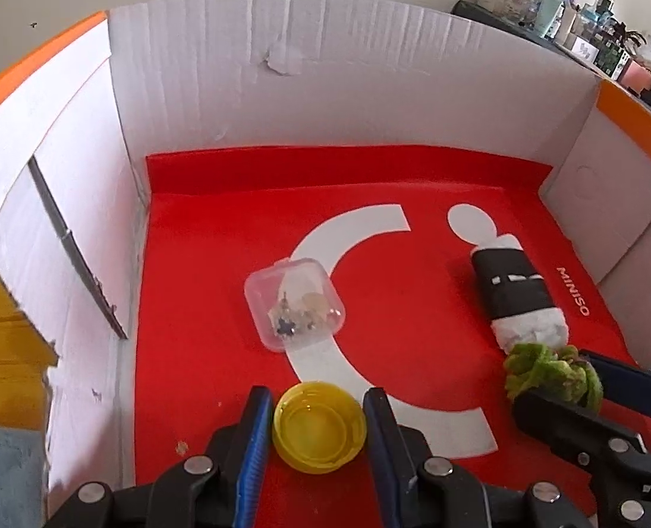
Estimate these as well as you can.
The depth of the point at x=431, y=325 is 0.153 metres.
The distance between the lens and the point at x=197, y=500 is 0.063 metres.
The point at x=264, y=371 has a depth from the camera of 0.130 metres.
